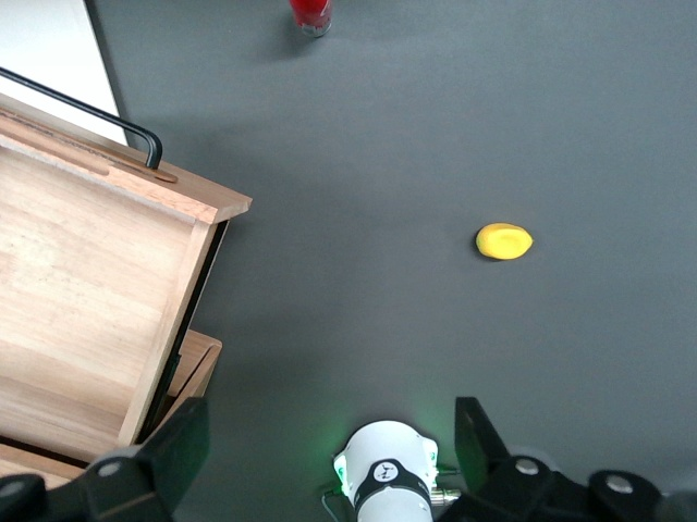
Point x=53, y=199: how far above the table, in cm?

Roughly 20.7cm.

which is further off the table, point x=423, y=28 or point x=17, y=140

Point x=17, y=140.

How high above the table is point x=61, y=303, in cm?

Roughly 21.3cm.

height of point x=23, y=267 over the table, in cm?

Roughly 21.2cm.

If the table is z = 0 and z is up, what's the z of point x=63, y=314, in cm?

Roughly 21.4cm.

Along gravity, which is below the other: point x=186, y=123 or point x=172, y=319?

Point x=186, y=123.

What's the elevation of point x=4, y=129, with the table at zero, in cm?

Roughly 28.9cm.

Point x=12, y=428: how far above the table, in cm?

Roughly 28.2cm.

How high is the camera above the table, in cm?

Roughly 65.3cm.

